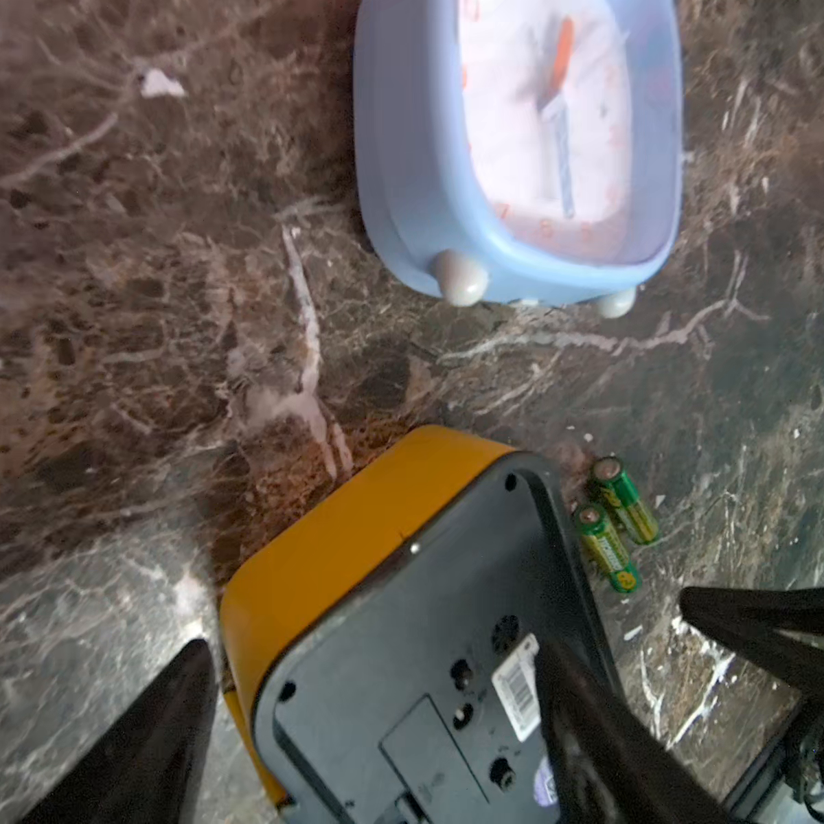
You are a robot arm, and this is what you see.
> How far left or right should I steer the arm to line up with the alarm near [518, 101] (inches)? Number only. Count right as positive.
1.4
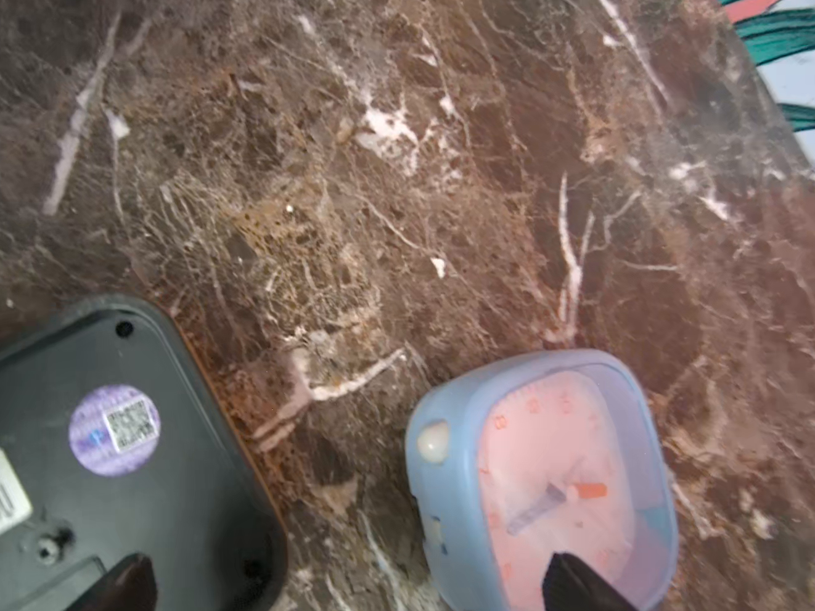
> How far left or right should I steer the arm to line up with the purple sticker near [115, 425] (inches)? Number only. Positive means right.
-2.6
